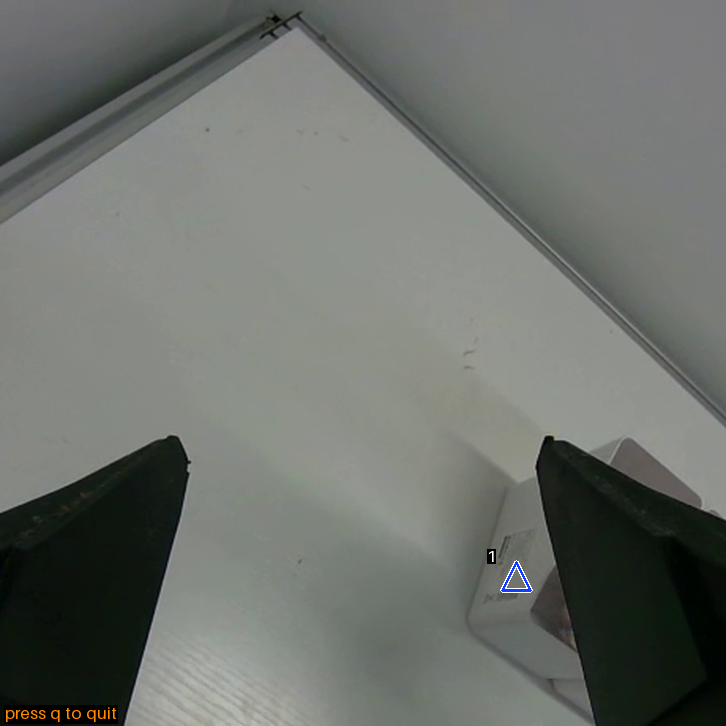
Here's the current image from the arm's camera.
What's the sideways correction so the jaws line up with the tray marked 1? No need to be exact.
4in right.
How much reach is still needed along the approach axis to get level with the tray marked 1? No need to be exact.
4in.
